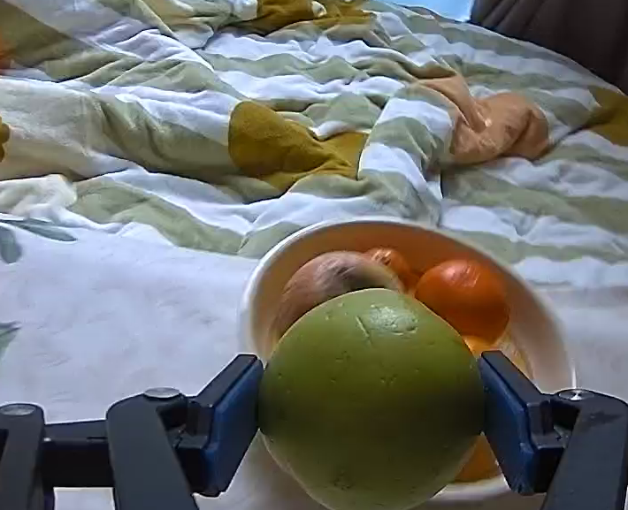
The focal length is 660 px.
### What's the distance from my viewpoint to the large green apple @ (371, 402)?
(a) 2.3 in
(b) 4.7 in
(b)

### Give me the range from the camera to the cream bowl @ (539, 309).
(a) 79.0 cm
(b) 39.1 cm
(b)

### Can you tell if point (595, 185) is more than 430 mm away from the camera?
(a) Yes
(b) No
(a)

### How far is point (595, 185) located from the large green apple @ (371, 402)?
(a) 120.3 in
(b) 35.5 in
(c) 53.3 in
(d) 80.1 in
(b)

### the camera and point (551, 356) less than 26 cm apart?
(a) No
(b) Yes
(a)

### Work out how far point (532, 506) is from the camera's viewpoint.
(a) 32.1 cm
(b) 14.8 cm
(a)

